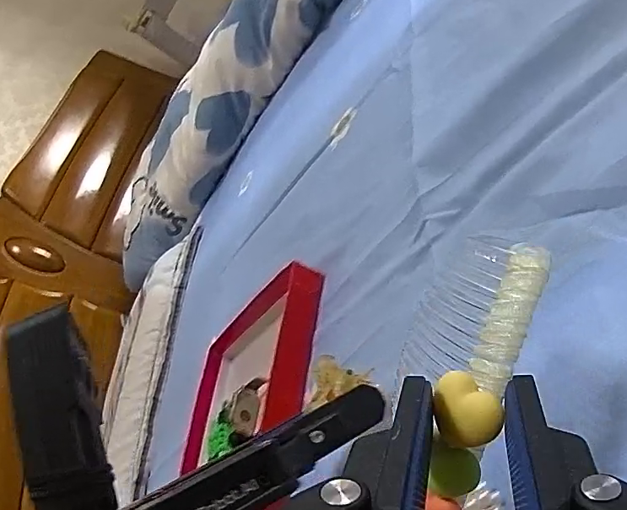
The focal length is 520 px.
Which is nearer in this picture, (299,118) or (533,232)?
(533,232)

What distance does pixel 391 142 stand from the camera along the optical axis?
40.1 centimetres

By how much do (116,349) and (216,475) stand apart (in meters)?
1.234

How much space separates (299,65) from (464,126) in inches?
26.37

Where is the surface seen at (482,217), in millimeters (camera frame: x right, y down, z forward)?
(86, -19, 256)

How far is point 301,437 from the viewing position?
195mm

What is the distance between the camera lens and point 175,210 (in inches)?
44.93

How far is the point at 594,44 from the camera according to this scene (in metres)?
0.226

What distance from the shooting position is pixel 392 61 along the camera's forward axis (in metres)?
0.485

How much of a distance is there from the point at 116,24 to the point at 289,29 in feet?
4.666

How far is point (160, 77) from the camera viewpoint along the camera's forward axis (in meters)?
1.856

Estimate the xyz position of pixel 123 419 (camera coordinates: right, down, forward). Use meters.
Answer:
(-0.347, 0.276, 0.841)

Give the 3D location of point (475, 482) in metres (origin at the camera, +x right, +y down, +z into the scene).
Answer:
(0.038, 0.058, 0.119)

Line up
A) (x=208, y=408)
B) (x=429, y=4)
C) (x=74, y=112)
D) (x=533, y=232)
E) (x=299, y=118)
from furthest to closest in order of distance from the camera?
(x=74, y=112)
(x=299, y=118)
(x=208, y=408)
(x=429, y=4)
(x=533, y=232)

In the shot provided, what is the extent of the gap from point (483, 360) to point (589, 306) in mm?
73

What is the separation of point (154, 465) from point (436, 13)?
28.17 inches

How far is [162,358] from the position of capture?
0.907 m

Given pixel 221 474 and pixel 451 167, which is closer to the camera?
pixel 221 474

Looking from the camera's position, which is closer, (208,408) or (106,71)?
(208,408)

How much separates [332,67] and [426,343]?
533 mm

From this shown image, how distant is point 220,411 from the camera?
51.9cm

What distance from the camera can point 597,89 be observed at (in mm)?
212

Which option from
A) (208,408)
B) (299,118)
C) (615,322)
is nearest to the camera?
(615,322)
